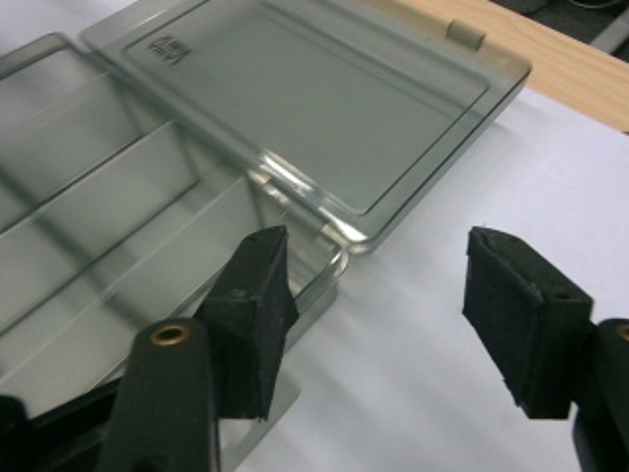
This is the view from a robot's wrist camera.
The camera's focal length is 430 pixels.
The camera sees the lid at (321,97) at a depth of 25 centimetres.
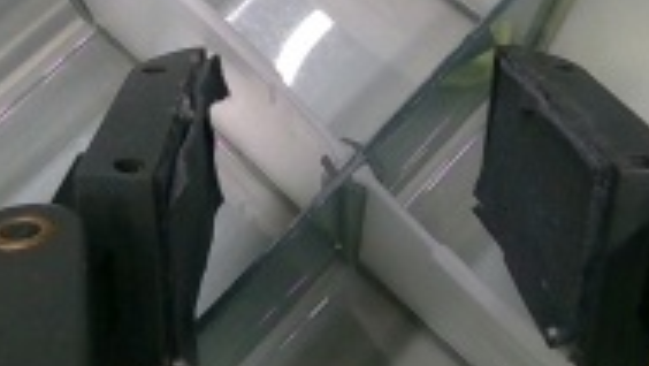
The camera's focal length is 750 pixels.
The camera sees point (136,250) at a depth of 7 centimetres.
